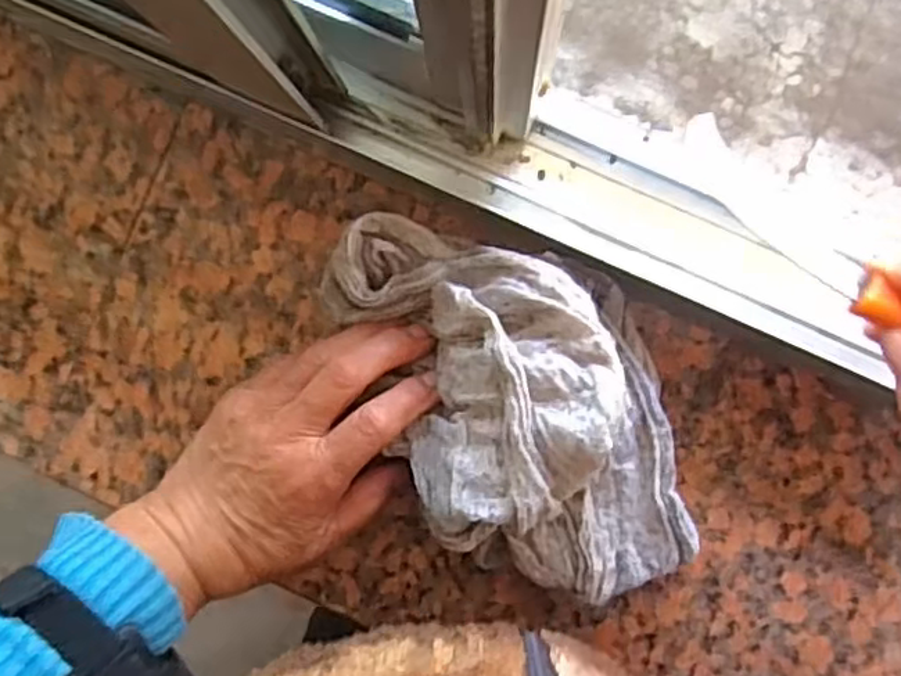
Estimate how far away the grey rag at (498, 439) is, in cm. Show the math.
Edge pixels: (443, 235), (595, 606)
Actual size ≈ 18.0 cm
Size in the image = √((595 - 443)² + (606 - 235)²) = 401 px
Focal length ≈ 840 px
Depth = focal length · actual size / size in the image = 840 · 18.0 / 401 = 37.7 cm
